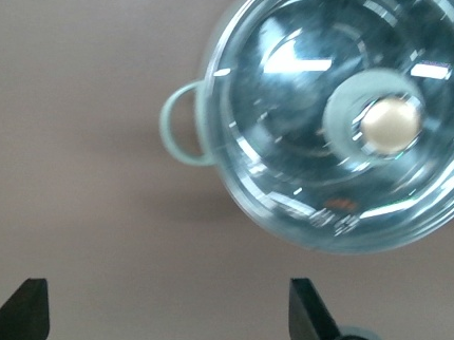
How much should the hand move in the plane normal to the approach direction to point right at the tan knob at pixel [390, 123]? Report lengths in centimeters. Number only. Count right and up as positive. -> 13.5, 5.9
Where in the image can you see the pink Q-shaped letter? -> not in this picture
